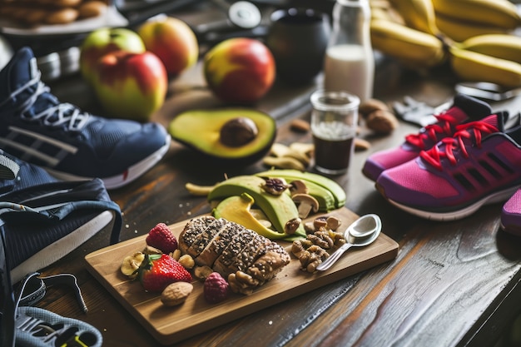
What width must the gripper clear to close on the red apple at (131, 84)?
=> 81 millimeters
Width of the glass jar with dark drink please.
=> 47 millimeters
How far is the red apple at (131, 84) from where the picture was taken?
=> 1033 millimeters
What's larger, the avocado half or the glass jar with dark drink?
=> the avocado half
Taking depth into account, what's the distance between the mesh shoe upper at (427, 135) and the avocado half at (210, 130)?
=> 231 millimeters
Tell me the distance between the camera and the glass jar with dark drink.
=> 982 millimeters
